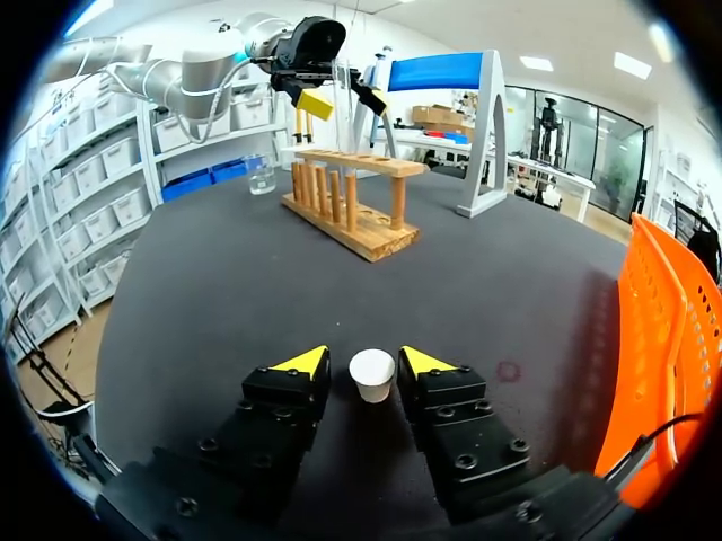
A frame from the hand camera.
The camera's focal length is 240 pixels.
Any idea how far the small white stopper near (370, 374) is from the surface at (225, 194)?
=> 56 centimetres
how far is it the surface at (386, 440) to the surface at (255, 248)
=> 24 centimetres
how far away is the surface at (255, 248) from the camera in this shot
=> 26 centimetres
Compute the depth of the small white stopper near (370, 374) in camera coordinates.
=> 10 centimetres
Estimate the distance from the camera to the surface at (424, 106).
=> 272 centimetres
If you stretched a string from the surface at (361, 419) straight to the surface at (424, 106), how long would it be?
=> 356 centimetres
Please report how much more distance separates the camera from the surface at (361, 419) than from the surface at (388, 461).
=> 2 centimetres
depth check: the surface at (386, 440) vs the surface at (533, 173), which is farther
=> the surface at (533, 173)
